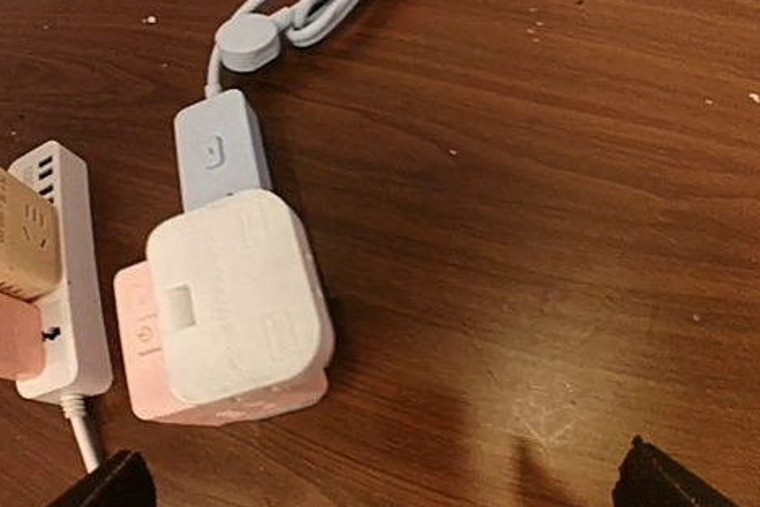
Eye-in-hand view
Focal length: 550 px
<question>Placing a thin print of this photo face up on a lightbox and looking down, which side would the white adapter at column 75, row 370 appear on: left or right?</question>
<answer>left</answer>
<question>If someone slid the white adapter farther out on the gripper's same side, would it move left or right as seen by the camera?</question>
<answer>left</answer>
